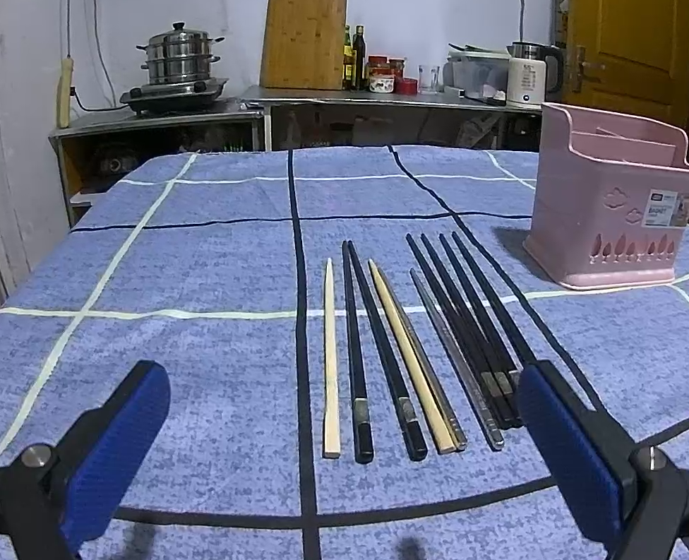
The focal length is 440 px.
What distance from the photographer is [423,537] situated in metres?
0.154

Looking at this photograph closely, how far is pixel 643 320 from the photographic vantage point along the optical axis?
0.276 meters

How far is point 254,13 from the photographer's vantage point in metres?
1.462

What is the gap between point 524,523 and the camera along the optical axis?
15.5cm

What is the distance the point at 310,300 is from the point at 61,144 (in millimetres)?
1325

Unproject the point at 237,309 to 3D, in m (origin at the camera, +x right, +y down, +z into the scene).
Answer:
(-0.074, 0.021, 0.296)

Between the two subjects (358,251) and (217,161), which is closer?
(358,251)

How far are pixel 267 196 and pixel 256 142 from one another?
0.884 m

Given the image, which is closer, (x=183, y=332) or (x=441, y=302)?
(x=183, y=332)

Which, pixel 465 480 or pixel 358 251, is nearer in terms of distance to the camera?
pixel 465 480

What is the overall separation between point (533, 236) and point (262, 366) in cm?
27.6

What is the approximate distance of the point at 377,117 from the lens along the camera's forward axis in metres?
1.637

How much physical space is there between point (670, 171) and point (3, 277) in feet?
4.971

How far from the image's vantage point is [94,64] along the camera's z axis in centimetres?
133.5

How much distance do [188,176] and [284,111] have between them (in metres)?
1.073

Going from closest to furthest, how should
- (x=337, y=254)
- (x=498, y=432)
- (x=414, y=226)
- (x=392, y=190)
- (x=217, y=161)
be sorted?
(x=498, y=432) < (x=337, y=254) < (x=414, y=226) < (x=392, y=190) < (x=217, y=161)

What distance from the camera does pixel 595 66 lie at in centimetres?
134.8

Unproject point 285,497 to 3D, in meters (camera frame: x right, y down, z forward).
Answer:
(-0.025, 0.095, 0.171)

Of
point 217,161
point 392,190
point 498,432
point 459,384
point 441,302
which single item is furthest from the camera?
point 217,161

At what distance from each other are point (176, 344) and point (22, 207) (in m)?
1.198

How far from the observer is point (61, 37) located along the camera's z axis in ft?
3.495

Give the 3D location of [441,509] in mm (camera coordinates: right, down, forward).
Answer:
(41, 100, 166)

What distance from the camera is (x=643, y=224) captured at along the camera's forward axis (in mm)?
301
